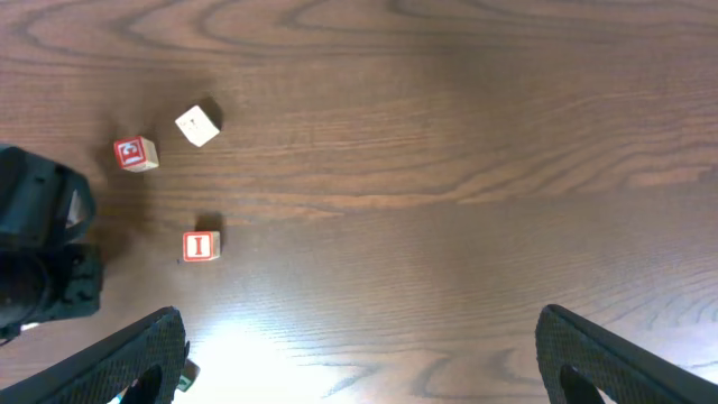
Which side edge, right or left, could the block located at 136,153 reach only after the longer sideways trip?
A: right
B: left
Answer: A
If the gripper was sweeping leftward in the camera view to line up with the cube located at 198,128 and stopped now, which describes its error, stopped short or overshot?
A: overshot
B: stopped short
Answer: B
